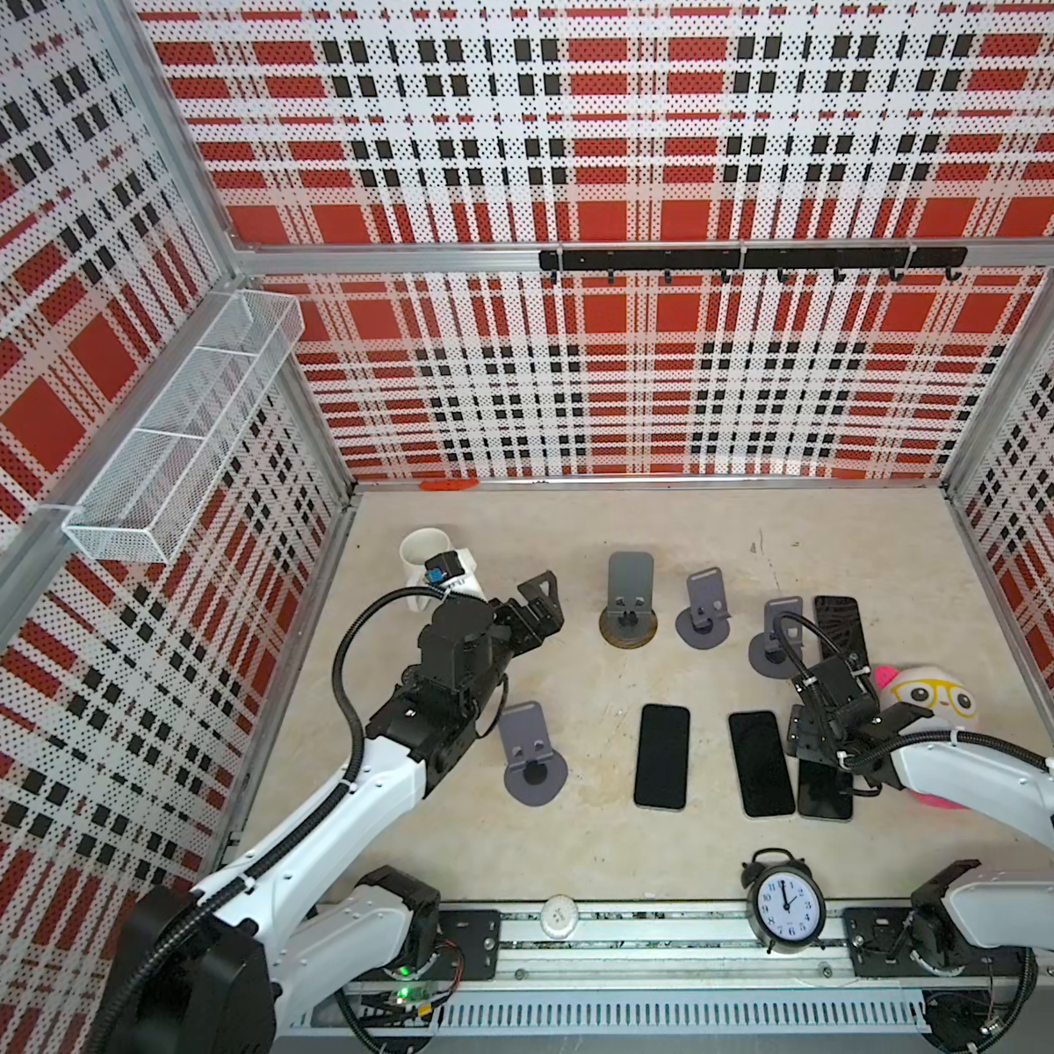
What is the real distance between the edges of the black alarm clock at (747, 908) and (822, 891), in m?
0.09
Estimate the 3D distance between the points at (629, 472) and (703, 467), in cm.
14.7
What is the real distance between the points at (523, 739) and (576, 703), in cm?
13.7
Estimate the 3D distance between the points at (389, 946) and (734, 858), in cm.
41.6
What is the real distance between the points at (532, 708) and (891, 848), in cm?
49.6
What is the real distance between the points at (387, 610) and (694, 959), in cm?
53.2
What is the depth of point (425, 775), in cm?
56.7
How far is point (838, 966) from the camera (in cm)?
74.1
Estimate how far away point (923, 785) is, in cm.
60.4
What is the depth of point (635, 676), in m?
0.98
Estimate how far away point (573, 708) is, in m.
0.94
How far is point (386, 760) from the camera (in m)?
0.55
